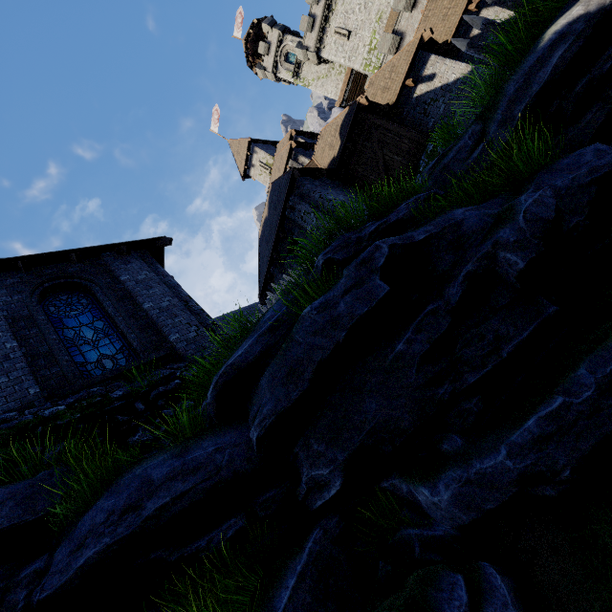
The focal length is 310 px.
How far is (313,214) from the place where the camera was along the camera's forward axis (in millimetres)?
13156

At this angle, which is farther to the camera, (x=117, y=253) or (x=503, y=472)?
(x=117, y=253)

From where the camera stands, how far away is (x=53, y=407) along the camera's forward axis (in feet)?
19.0

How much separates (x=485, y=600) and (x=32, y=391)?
8.06 m

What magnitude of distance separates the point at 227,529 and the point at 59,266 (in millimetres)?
9626

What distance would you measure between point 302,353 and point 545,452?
8.45ft

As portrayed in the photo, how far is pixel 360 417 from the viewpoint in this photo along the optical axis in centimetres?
352

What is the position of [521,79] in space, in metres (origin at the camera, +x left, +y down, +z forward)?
(-3.59, -3.77, 5.10)

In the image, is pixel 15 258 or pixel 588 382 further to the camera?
pixel 15 258

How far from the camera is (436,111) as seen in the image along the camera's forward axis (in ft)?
47.3

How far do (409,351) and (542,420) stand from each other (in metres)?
1.38

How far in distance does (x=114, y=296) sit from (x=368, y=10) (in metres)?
41.5

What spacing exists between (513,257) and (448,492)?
2680 millimetres

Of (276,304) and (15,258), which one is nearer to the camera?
(276,304)

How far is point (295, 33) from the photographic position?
147 ft

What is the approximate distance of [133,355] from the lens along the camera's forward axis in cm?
825

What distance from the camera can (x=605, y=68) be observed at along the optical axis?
185 inches

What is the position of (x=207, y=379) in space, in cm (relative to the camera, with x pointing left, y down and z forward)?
(180, 133, 557)

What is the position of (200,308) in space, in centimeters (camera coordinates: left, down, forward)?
(341, 8, 988)

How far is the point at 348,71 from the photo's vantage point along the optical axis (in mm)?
38469

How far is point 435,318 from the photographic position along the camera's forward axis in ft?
11.8

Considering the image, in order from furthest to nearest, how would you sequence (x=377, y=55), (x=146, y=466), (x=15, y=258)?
1. (x=377, y=55)
2. (x=15, y=258)
3. (x=146, y=466)

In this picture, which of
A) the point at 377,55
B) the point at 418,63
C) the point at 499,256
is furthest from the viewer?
the point at 377,55
